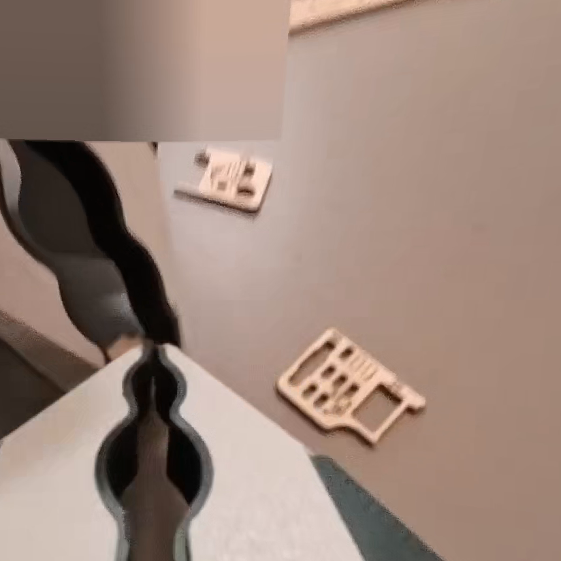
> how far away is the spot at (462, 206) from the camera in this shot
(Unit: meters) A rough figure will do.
0.23
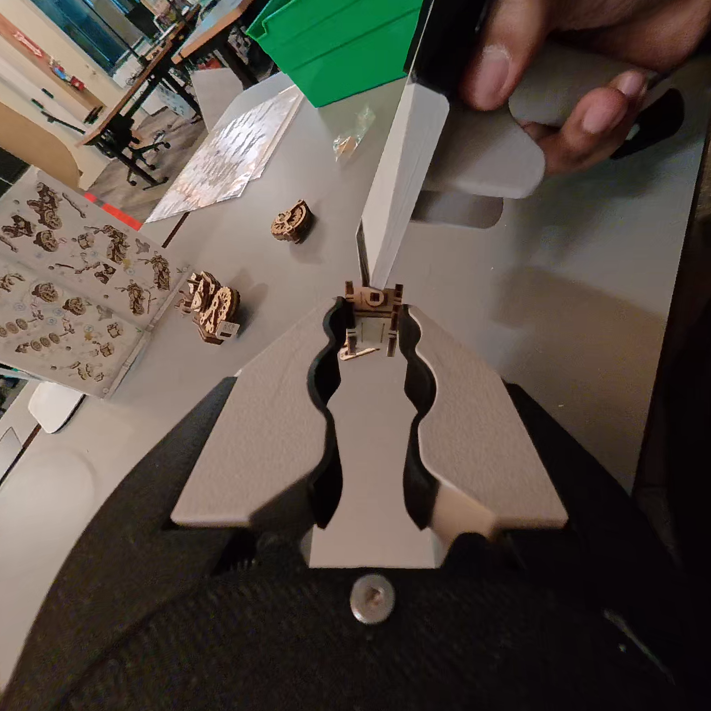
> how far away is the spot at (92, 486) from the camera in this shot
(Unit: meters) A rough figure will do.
0.35
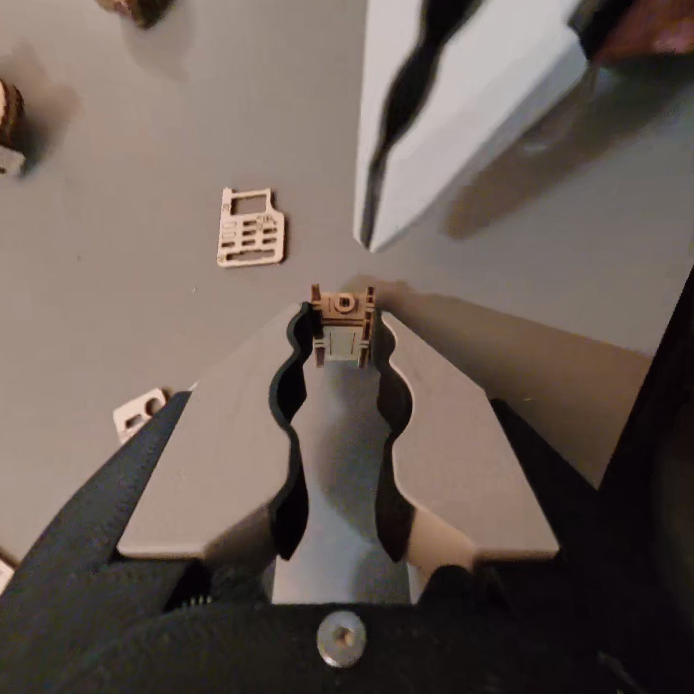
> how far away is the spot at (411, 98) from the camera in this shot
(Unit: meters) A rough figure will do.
0.11
